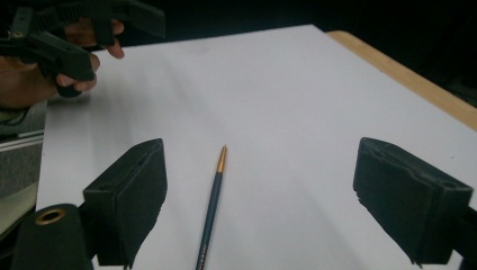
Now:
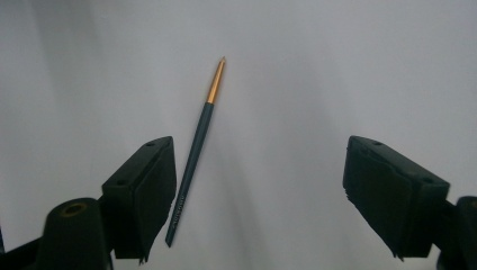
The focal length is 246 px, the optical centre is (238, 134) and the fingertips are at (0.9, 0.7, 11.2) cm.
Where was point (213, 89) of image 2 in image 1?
[220, 163]
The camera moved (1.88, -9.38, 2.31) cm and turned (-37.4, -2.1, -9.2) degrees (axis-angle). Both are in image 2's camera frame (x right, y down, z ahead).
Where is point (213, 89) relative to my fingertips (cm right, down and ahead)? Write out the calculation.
In image 1: (220, 163)
Lens distortion: small
Without the rotation = (220, 163) rotated by (37.4, 2.1, 9.2) degrees = (237, -14)
Disparity in y = -14 - 89 = -103 px
Pixels from centre = -14 - 134 = -148 px
Depth = (focal length · move down - pixels from centre · move ahead) / disparity = (246 · (-9.38) - (-148) · 2.31) / (-103) = (-2307.48 - (-341.88)) / (-103) = -1965.6 / (-103) = 19.1 cm
Right of the camera = (x - centre x) · depth / focal length = (213 - 238) · 19.1 / 246 = -1.9 cm
Down from the camera = (y - centre y) · depth / focal length = (89 - 134) · 19.1 / 246 = -3.5 cm
From the fingertips = (right, down, depth) - fingertips = (-1.9, -3.5, 19.1) - (0.9, 0.7, 11.2) = (-2.8, -4.2, 7.9) cm
Between the fingers? no
